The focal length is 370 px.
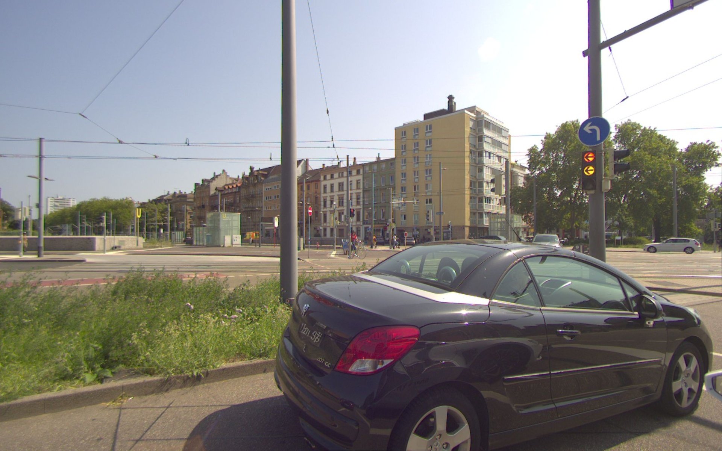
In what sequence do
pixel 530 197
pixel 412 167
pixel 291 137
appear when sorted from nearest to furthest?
pixel 291 137 < pixel 530 197 < pixel 412 167

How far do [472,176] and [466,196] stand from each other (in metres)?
4.38

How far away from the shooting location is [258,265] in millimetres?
16905

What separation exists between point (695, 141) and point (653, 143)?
1310 cm

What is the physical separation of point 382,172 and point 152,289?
73.4 m

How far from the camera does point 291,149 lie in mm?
6054

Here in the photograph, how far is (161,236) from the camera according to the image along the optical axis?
52.7 meters

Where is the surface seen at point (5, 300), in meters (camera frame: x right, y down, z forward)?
(-4.35, 0.85, 4.50)

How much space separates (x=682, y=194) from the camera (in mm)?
61173

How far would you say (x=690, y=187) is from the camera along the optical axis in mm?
58296

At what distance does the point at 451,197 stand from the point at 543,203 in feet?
51.4

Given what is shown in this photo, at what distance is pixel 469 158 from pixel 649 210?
2864cm

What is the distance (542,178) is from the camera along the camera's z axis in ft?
199

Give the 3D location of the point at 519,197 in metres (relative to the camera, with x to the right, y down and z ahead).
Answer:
(26.54, -5.10, 63.10)

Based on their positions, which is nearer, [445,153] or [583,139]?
[583,139]

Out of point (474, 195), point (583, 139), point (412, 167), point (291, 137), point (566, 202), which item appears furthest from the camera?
point (412, 167)

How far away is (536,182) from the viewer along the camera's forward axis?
62.4 meters

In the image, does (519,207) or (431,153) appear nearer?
(519,207)

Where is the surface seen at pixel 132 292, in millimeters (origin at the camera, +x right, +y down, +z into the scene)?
(-3643, 977, 5831)

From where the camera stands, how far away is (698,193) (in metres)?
63.0

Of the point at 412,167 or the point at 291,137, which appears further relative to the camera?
the point at 412,167

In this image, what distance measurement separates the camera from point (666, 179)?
5650 cm

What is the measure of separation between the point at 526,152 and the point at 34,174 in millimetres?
67166
